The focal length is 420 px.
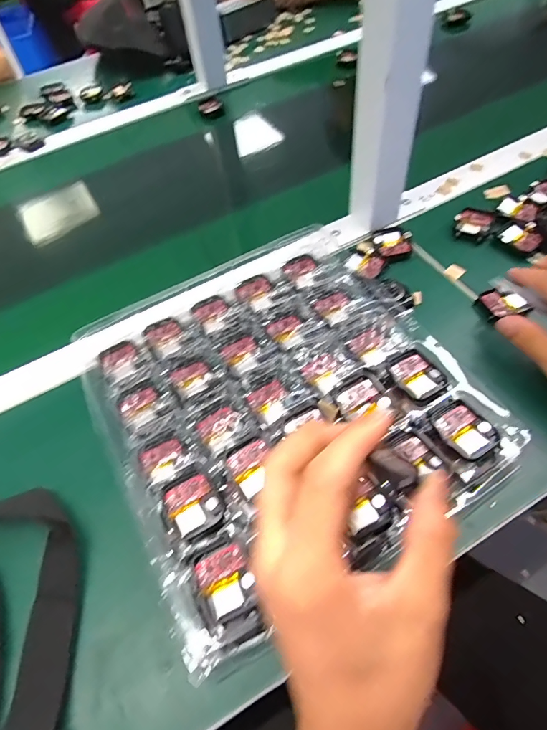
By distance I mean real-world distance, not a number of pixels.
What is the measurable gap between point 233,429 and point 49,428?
198 millimetres

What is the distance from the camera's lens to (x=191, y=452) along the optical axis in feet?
1.03

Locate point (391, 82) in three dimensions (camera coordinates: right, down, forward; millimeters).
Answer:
(98, -233, 349)

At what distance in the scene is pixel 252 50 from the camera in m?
0.80

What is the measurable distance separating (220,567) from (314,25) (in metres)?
1.00

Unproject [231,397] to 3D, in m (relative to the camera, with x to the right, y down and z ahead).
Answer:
(-0.034, 0.027, 0.341)

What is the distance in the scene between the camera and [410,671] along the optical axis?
164mm

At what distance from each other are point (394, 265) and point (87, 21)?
76.3 centimetres

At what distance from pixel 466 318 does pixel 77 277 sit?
94.7 centimetres

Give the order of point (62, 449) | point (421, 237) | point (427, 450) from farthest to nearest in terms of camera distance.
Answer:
point (421, 237) > point (62, 449) > point (427, 450)

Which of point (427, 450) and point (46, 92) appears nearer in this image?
point (427, 450)

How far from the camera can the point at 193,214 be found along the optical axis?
96.1 cm

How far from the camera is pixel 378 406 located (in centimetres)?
31.6

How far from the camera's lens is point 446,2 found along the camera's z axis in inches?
44.97

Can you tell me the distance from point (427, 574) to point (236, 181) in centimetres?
84.8

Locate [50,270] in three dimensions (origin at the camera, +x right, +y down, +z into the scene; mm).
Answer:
(-544, -229, 1026)

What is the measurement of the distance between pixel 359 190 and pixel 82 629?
46.5cm

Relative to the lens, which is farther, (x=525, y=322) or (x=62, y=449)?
(x=62, y=449)

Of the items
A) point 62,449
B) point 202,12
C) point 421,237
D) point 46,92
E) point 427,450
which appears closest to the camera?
point 427,450

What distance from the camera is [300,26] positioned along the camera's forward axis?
856 mm

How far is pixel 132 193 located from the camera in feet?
3.09

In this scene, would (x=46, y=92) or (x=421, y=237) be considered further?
(x=46, y=92)

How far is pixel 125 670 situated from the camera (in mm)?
269
